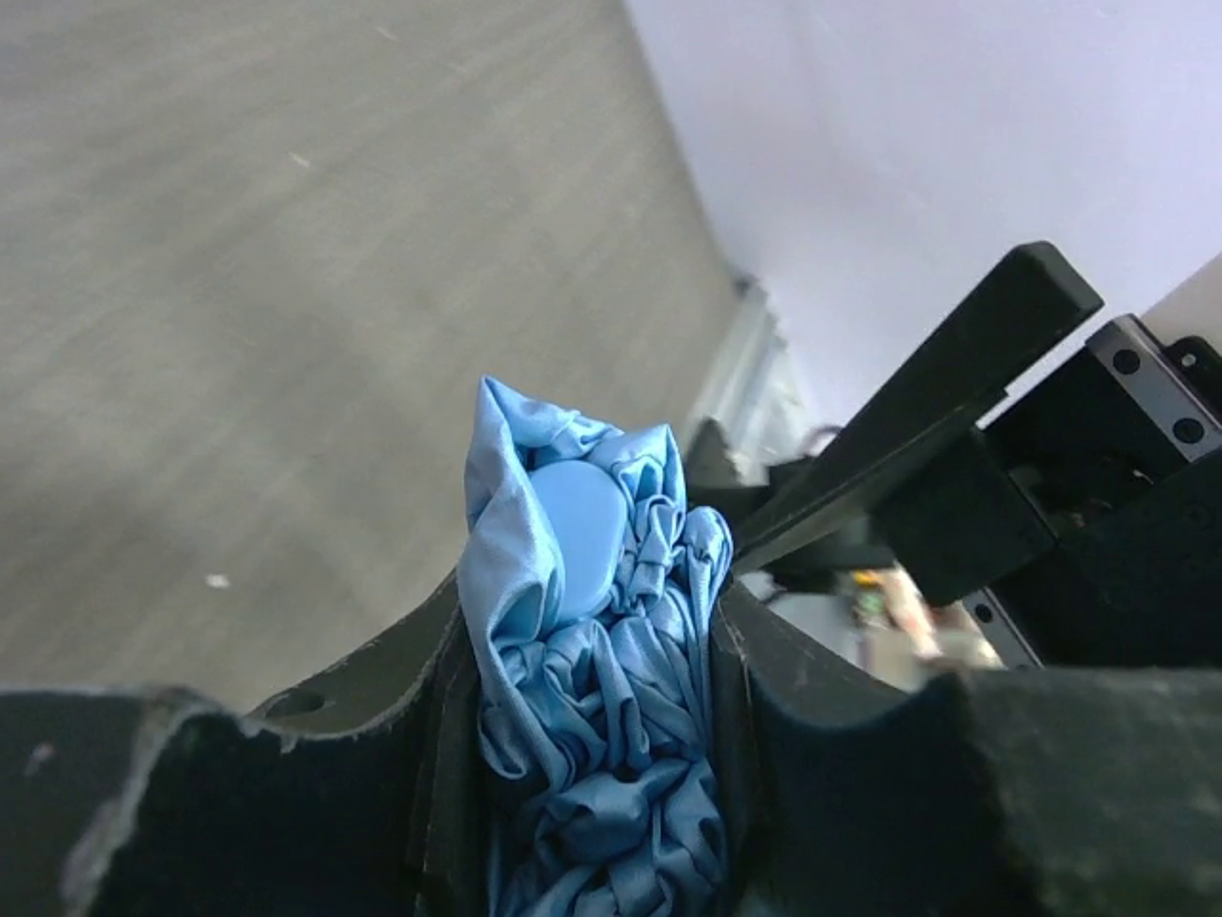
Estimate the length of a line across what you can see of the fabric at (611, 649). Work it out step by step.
Real size ≈ 2.7 cm
Endpoints: (474, 647), (707, 651)
Apparent size = √((707 − 474)² + (651 − 647)²) = 233 px
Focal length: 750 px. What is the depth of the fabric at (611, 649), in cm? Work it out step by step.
Distance = focal length × real size ÷ apparent size = 750 × 2.7 ÷ 233 = 8.7 cm
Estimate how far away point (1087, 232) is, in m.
0.608
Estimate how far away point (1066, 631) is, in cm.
19.2
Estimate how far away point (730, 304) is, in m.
0.682
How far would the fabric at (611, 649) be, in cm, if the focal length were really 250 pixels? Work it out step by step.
Distance = focal length × real size ÷ apparent size = 250 × 2.7 ÷ 233 = 2.9 cm
